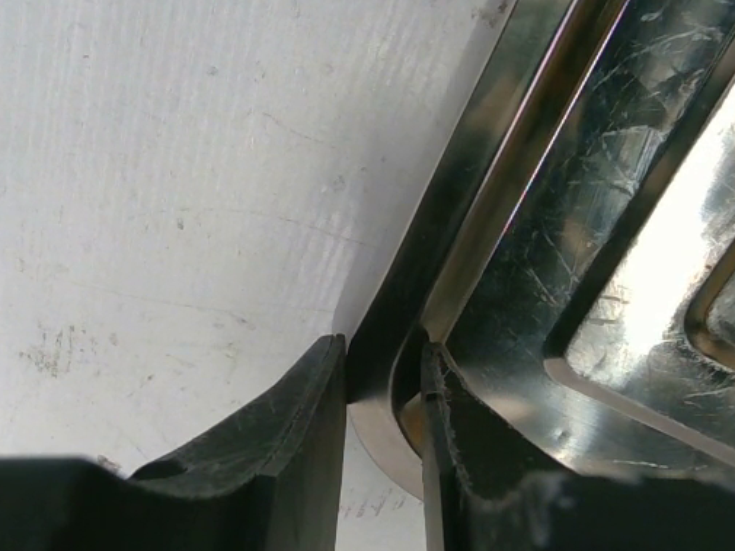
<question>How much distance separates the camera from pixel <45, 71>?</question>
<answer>Approx. 14.5 centimeters.</answer>
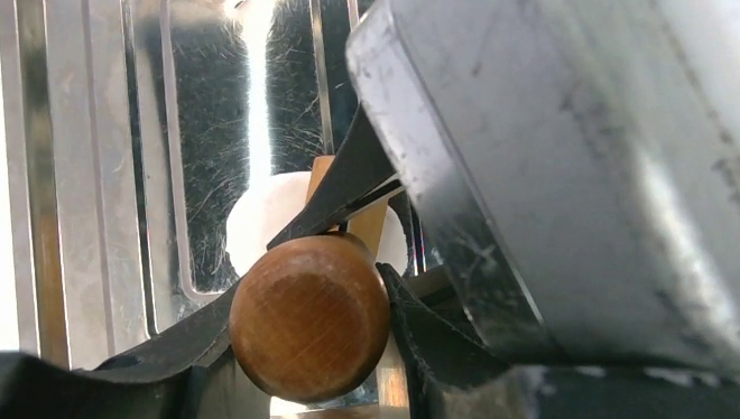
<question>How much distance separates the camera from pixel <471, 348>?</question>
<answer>Approx. 8.2 centimeters.</answer>
